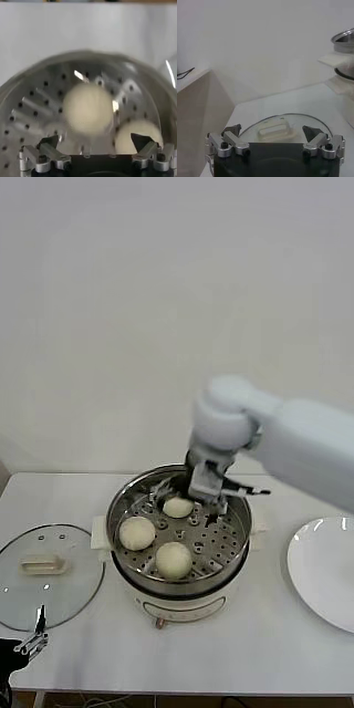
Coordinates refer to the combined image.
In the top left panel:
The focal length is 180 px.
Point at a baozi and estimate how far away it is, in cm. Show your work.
Position in the image: (87, 109)
Edges: (64, 111), (112, 107)
Size in pixels = sqrt((112 - 64)^2 + (111 - 107)^2) = 48 px
Physical size: about 6.9 cm
Distance = focal length * physical size / size in pixels = 180 * 6.9 / 48 = 25.9 cm
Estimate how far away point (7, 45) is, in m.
0.379
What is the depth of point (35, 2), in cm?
38.2
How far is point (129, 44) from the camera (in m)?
0.435
